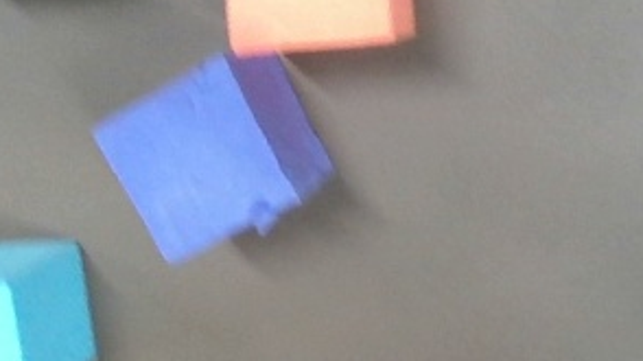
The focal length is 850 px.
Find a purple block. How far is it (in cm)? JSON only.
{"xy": [215, 156], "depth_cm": 31.6}
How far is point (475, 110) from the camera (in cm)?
35.7
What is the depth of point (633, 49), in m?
0.341
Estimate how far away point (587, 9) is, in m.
0.341
